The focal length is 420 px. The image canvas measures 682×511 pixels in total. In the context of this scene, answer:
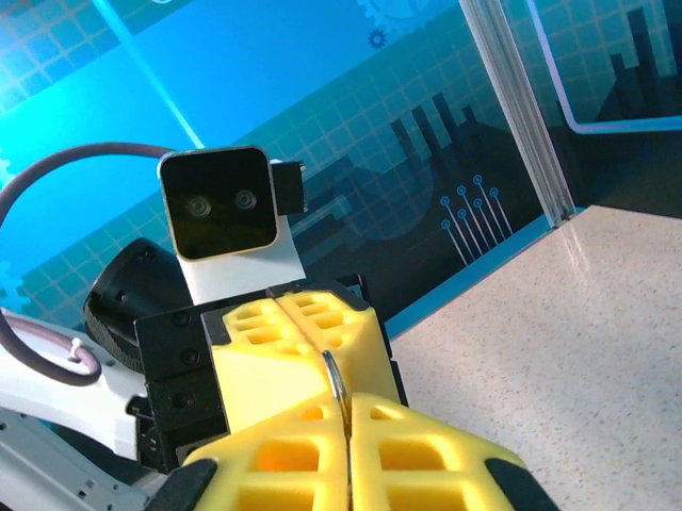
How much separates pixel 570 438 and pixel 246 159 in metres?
0.422

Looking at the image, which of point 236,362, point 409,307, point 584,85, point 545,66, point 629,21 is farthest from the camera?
point 409,307

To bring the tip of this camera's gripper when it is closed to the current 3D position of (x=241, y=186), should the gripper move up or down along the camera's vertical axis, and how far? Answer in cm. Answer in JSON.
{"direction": "up", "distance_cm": 6.4}

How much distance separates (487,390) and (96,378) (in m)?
0.428

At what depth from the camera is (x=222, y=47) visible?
0.613m

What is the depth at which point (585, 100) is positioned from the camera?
0.625 metres

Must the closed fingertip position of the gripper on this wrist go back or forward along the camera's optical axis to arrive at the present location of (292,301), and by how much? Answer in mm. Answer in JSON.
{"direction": "forward", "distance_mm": 53}

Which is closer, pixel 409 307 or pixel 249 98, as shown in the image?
pixel 249 98

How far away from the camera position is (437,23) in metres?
0.680

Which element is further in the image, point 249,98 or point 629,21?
point 249,98

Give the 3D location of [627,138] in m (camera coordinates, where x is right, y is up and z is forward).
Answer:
(0.412, 0.175, 0.597)

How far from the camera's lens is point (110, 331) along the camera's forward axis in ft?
0.734

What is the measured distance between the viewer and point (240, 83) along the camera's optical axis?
2.071 ft

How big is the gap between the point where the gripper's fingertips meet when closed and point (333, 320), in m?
0.040

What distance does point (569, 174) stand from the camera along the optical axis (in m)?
0.748

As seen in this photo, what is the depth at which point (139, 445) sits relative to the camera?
0.267m

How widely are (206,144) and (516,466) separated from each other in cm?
65.9

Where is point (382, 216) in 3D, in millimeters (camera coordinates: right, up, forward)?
(70, 76, 738)

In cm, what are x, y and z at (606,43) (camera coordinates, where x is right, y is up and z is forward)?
(34.8, 28.5, 54.3)

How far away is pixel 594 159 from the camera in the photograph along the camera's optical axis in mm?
675

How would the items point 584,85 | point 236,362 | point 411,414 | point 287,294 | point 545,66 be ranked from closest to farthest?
1. point 411,414
2. point 236,362
3. point 287,294
4. point 584,85
5. point 545,66

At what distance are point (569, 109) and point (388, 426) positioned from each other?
738 mm

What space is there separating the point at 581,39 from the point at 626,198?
25.6cm

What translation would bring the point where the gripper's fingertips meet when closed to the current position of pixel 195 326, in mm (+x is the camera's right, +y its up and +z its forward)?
(-59, 9, 70)

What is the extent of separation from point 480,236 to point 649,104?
0.332 metres

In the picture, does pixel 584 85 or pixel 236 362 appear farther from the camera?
pixel 584 85

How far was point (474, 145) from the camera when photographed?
0.746 meters
